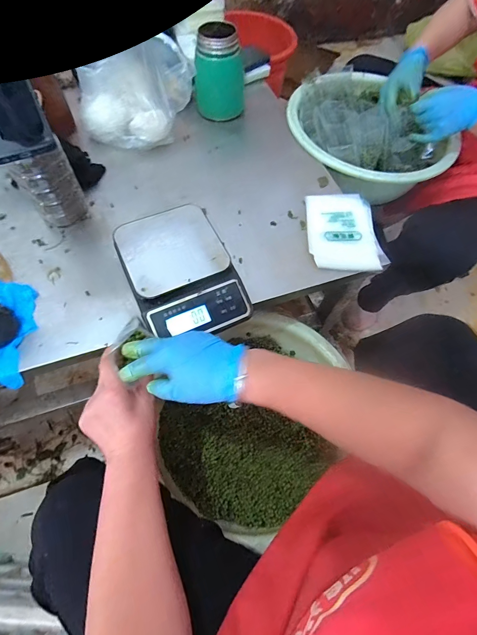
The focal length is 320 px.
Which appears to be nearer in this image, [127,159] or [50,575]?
[50,575]

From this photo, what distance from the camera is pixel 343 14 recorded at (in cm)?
167.3

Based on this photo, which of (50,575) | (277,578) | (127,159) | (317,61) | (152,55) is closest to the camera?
(50,575)

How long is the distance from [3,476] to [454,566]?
921 mm

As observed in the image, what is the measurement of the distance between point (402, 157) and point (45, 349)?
821mm

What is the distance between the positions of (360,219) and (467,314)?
0.726 metres

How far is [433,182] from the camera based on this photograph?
715 mm

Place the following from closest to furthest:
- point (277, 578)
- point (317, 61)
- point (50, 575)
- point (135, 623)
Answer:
1. point (135, 623)
2. point (50, 575)
3. point (277, 578)
4. point (317, 61)

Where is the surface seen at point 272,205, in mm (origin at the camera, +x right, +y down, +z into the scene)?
(64, -214, 607)

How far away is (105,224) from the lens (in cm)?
55.8

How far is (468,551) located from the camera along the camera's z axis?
0.703ft

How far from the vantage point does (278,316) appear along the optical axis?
63.1 cm

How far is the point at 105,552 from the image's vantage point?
0.301 m

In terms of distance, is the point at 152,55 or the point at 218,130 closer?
the point at 152,55

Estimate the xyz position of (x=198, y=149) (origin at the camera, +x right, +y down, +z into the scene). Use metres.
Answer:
(-0.085, -0.361, 0.683)

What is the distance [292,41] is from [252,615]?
5.137ft

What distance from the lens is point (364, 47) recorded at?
184.1 centimetres

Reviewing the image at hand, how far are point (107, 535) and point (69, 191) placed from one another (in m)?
0.493

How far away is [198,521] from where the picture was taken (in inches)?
16.52

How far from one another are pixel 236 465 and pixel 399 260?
61.2 centimetres

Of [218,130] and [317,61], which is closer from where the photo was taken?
[218,130]

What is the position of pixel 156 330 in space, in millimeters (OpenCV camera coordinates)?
(-114, 18, 448)

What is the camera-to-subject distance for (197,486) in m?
0.527
